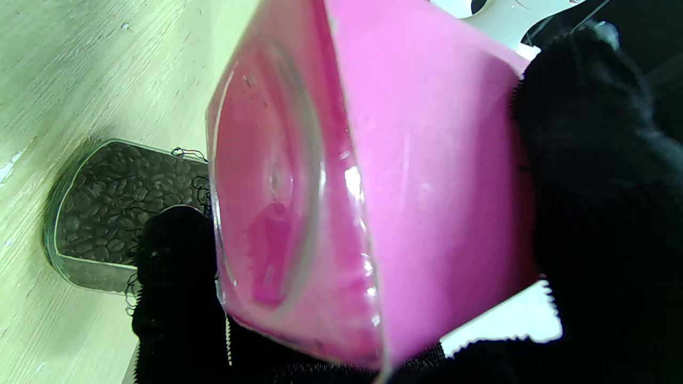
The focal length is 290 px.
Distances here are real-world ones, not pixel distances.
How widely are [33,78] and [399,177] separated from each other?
8.02 inches

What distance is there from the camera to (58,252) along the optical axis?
0.605 feet

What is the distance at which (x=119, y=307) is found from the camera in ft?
1.081

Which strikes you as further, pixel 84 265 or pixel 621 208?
pixel 84 265

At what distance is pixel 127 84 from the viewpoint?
0.787ft

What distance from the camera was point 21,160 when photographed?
15.6 cm

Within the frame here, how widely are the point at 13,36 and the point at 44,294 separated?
0.551 ft

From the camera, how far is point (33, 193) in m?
0.171

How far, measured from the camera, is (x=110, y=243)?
190mm

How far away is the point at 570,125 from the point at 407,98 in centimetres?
3.2

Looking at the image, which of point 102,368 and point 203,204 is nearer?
point 203,204

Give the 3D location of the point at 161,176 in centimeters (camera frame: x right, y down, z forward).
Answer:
(-12.5, -1.1, 20.8)

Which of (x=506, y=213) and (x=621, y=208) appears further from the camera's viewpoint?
(x=506, y=213)

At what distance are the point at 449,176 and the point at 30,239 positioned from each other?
0.797ft

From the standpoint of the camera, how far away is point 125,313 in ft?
1.151

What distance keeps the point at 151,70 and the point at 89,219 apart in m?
0.160

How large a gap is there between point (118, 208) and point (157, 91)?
15.9 centimetres

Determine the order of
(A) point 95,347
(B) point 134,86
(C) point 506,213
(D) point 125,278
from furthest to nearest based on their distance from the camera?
1. (A) point 95,347
2. (B) point 134,86
3. (D) point 125,278
4. (C) point 506,213

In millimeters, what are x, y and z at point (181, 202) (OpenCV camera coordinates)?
(-108, 8, 203)

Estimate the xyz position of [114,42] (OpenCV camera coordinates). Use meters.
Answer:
(-0.162, -0.109, 0.210)

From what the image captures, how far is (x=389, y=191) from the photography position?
6.0 cm

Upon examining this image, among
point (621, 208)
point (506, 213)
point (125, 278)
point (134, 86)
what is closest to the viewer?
point (621, 208)

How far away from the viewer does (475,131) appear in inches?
2.67
